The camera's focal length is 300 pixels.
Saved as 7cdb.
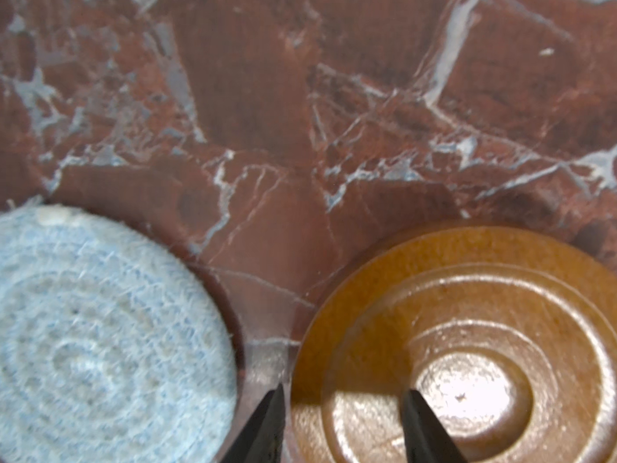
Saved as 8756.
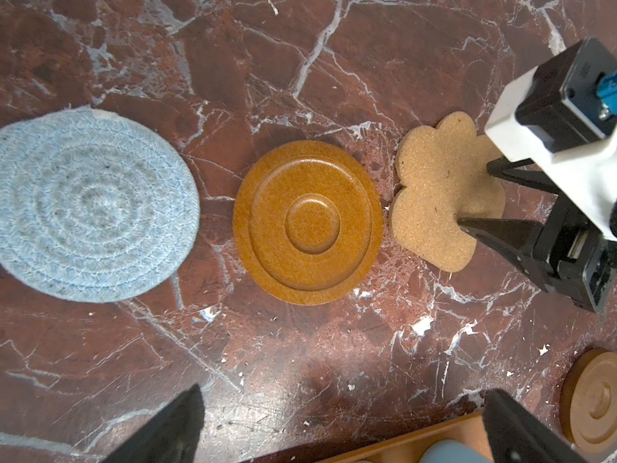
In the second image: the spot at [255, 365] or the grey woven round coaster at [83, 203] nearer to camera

The grey woven round coaster at [83, 203]

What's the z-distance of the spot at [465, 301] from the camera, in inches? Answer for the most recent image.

Approximately 10.2 in

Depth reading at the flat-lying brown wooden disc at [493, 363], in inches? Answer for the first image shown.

Approximately 3.3 in

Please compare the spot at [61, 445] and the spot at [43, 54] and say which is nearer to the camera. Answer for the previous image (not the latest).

The spot at [43, 54]

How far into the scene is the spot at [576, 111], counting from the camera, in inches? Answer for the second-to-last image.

Approximately 2.9 in

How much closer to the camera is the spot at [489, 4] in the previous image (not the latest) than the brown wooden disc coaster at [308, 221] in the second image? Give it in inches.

5.7 in

